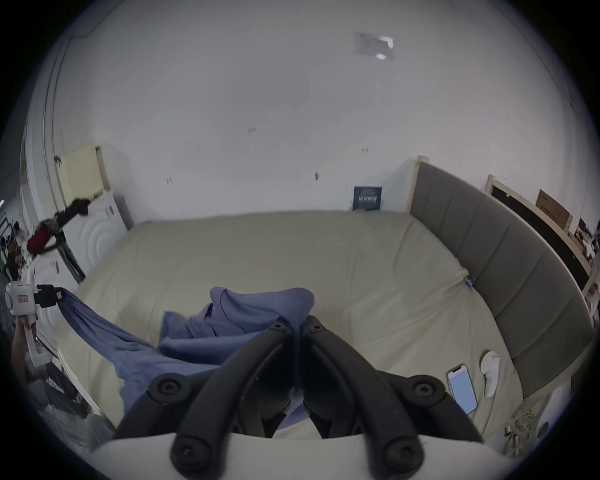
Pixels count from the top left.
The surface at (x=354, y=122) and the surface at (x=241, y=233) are 82 cm apart.
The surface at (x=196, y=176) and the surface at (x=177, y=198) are 25 cm apart.
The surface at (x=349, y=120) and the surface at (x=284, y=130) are 35 cm apart.
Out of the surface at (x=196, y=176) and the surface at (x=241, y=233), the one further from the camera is the surface at (x=196, y=176).
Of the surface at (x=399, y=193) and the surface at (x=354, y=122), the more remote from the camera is the surface at (x=399, y=193).
